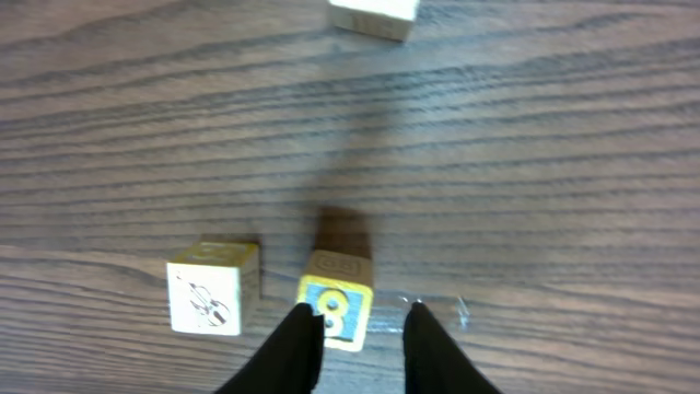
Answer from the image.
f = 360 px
range the yellow cube at (336, 306) to the white cube at (208, 294) - 5 cm.
closer to camera (the surface at (26, 226) vs the white cube at (208, 294)) - The white cube at (208, 294).
the yellow cube at (336, 306)-the surface at (298, 242) closer to camera - The yellow cube at (336, 306).
farther of the surface at (632, 305) and the surface at (290, 363) - The surface at (632, 305).
the surface at (298, 242) / the surface at (658, 361) distance - 18 cm.
depth reading for the surface at (658, 361) - 17 cm.
the surface at (592, 147) depth (from camera) - 15 cm.
viewer distance to the surface at (658, 30) - 14 cm.
